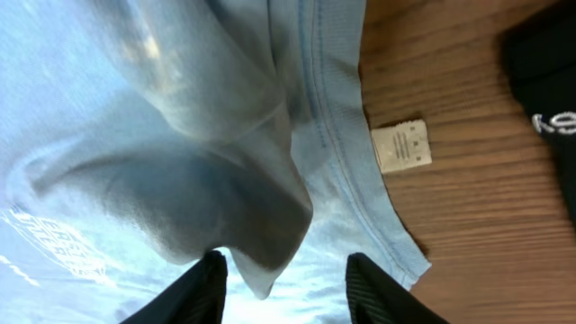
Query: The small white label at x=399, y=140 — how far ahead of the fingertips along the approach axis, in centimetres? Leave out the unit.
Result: 5.7
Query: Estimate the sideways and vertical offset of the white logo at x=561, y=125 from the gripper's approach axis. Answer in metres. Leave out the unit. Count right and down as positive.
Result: 0.099, -0.040
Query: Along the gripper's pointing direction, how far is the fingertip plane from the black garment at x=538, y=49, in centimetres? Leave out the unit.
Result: 3.2
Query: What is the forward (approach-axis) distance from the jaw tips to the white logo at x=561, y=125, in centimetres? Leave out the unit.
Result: 2.9
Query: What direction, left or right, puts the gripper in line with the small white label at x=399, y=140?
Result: right
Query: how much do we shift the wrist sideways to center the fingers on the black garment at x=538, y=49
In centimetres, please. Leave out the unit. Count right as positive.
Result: 8.4
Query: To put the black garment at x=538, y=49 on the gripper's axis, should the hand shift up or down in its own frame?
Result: up
